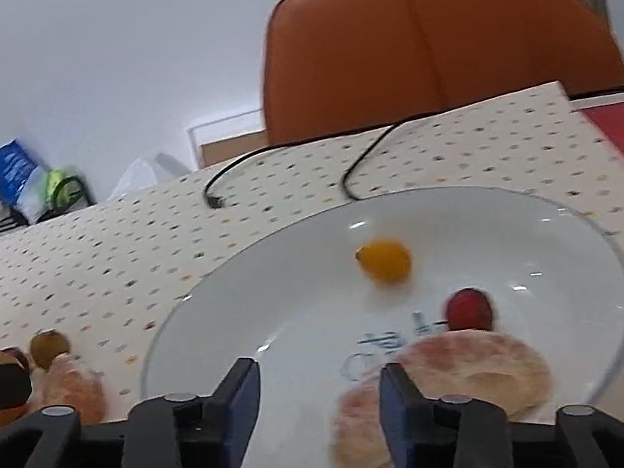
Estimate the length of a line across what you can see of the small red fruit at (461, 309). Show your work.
Physical size: about 2.1 cm
Endpoints: (444, 309), (493, 309)
Size in pixels = 493 - 444 = 49 px
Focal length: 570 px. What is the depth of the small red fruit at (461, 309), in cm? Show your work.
Depth = focal length * physical size / size in pixels = 570 * 2.1 / 49 = 24.4 cm
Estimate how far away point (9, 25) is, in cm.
174.4
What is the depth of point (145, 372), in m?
0.231
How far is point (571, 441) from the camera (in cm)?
7.8
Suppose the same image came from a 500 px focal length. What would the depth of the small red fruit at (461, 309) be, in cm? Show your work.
Depth = focal length * physical size / size in pixels = 500 * 2.1 / 49 = 21.4 cm
